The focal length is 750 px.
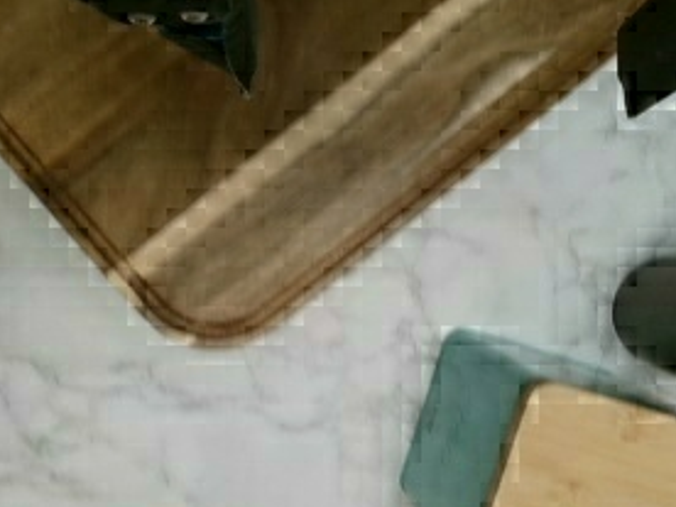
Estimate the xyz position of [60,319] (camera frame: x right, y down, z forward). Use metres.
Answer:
(-0.170, 0.041, 0.453)

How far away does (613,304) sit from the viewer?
482mm

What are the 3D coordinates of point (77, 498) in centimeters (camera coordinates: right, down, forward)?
(-16.1, 15.2, 46.2)

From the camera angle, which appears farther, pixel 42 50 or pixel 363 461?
pixel 363 461

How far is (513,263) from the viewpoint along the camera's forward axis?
0.474 meters

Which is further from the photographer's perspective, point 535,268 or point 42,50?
point 535,268

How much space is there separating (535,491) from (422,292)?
162mm

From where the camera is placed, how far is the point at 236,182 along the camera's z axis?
442 millimetres

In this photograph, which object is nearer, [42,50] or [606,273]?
[42,50]

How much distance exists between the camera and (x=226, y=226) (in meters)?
0.444

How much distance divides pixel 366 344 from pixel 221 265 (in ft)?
0.334

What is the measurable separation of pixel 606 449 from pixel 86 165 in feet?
1.020

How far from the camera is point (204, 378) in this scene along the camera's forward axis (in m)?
0.463

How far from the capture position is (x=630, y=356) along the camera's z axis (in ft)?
1.587

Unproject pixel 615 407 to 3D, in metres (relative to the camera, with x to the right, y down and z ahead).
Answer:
(0.116, 0.065, 0.328)

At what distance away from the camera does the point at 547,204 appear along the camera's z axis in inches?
18.63

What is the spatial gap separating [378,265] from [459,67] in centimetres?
12.7

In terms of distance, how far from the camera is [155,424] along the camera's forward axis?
1.519 feet

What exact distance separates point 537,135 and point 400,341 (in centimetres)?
15.1

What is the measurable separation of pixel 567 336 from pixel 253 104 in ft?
0.785

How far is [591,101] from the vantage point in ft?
1.543
